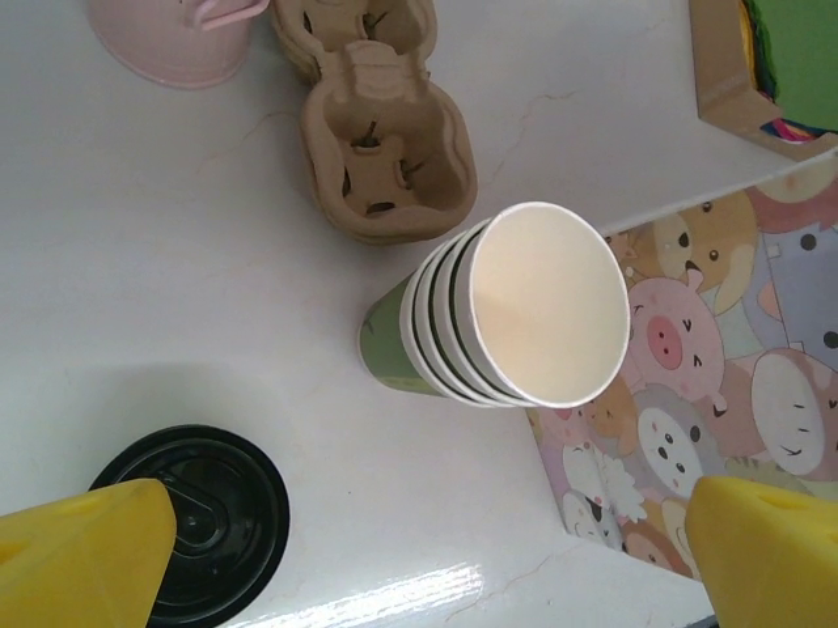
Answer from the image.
To place the white paper bag at (735, 365) at the lone round black plastic lid at (210, 518), which direction across the image would it travel, left or right? left
To reach the white paper bag at (735, 365) in this image, which way should the lone round black plastic lid at (210, 518) go vertically? up
